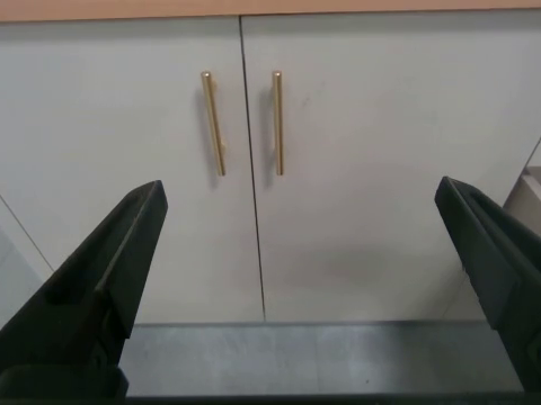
(1) Determine whether the spot at pixel x=400, y=270 is positioned farther from the camera than the cupboard doors at x=249, y=225.
Solution: Yes.
(2) How far into the scene is the spot at pixel x=449, y=50, counting from the camera (mm)?
Solution: Approximately 406 millimeters.
(3) What's the as-the-crow-flies distance from the cupboard doors at x=249, y=225 to the spot at pixel x=349, y=115 (mm)?
Solution: Approximately 243 millimeters.
(4) I'd like the distance from the camera to the spot at pixel x=349, y=115. I need it in mm.
Solution: Approximately 463 millimeters.
